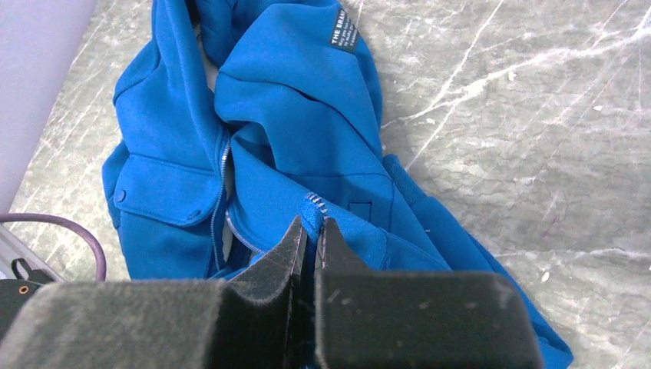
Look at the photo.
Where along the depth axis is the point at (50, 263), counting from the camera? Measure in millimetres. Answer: 553 mm
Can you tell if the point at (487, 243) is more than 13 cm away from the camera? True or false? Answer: True
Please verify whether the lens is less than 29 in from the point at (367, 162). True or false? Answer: True
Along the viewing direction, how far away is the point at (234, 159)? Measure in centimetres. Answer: 32.0 cm
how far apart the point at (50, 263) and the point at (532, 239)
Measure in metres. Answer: 0.704 m
